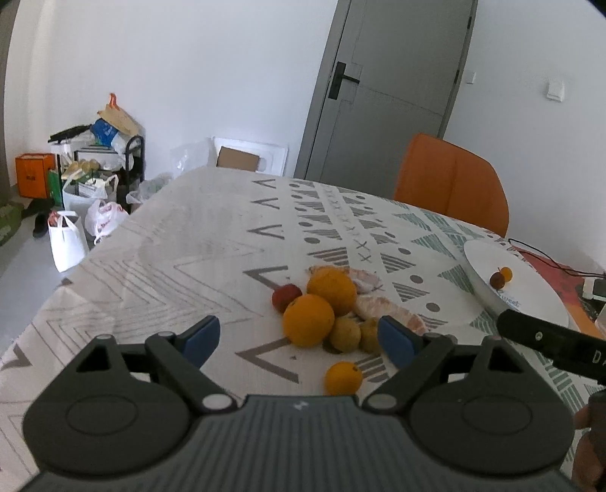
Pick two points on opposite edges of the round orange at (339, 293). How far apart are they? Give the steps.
Real span ~ 4.3 cm
Edge pixels: (314, 272), (354, 305)
Apparent span = sqrt((354 - 314)**2 + (305 - 272)**2) = 52 px
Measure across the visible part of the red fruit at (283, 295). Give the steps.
Real span ~ 2.5 cm
Edge pixels: (273, 306), (295, 285)
Apparent span = sqrt((295 - 273)**2 + (306 - 285)**2) = 30 px
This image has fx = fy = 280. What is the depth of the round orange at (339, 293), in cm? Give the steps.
Distance = focal length * real span / apparent span = 280 * 4.3 / 52 = 23.2 cm
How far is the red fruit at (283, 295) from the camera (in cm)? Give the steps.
Distance = focal length * real span / apparent span = 280 * 2.5 / 30 = 23.3 cm
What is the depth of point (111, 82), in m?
1.278
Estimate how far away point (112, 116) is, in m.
1.295
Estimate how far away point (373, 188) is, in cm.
179.5
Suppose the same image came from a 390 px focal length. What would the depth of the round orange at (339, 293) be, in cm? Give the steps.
Distance = focal length * real span / apparent span = 390 * 4.3 / 52 = 32.2 cm
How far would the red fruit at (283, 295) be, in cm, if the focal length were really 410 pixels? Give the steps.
Distance = focal length * real span / apparent span = 410 * 2.5 / 30 = 34.2 cm
